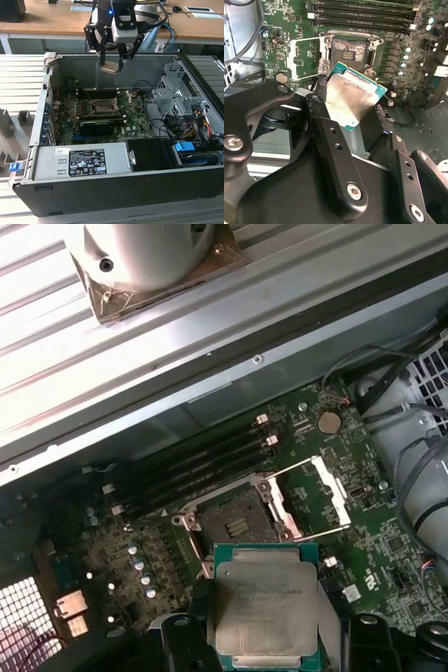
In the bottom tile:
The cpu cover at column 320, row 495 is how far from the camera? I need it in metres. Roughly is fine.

0.33 metres

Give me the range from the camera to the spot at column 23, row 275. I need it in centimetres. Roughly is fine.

39 centimetres

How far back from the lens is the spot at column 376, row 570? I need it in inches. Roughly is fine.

13 inches

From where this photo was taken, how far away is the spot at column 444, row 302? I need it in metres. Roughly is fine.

0.27 metres

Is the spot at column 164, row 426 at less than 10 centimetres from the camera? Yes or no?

no

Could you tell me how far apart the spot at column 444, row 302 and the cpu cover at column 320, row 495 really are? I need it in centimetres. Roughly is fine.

18 centimetres

